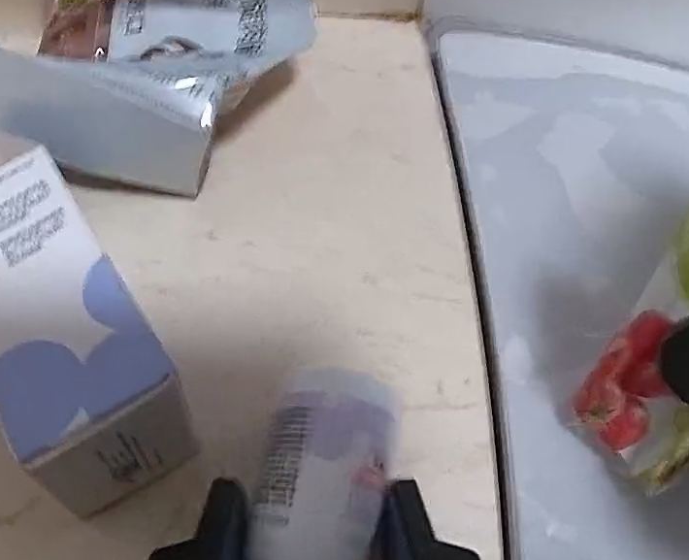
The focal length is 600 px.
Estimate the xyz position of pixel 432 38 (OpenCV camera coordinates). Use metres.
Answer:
(0.039, -0.106, 0.244)

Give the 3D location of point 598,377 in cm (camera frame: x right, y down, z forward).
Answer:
(5.9, 2.1, 12.8)

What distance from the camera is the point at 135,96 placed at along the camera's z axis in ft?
0.468

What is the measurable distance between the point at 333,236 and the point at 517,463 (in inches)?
3.14

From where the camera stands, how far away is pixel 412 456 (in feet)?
0.431

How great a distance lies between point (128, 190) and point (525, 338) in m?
0.125

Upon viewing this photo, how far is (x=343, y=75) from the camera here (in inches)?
8.63

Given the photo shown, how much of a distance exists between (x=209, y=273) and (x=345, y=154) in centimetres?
6.2

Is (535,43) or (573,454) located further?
(535,43)

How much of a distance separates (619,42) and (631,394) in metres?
0.207

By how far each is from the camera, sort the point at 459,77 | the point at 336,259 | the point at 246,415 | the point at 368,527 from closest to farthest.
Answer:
the point at 368,527, the point at 246,415, the point at 336,259, the point at 459,77

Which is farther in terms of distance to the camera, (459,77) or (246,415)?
(459,77)

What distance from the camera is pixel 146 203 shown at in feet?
0.569

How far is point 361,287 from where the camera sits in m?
0.159

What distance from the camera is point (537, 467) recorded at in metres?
0.134

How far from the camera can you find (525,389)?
0.146 metres

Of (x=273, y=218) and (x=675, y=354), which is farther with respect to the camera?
(x=273, y=218)

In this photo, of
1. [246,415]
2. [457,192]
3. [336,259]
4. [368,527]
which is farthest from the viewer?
[457,192]

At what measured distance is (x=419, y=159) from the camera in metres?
0.192

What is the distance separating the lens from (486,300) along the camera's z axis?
163 millimetres

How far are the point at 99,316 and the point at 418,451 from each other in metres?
0.076

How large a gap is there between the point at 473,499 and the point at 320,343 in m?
0.053

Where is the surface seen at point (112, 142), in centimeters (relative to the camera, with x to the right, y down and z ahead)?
(-6.2, -3.9, 15.1)
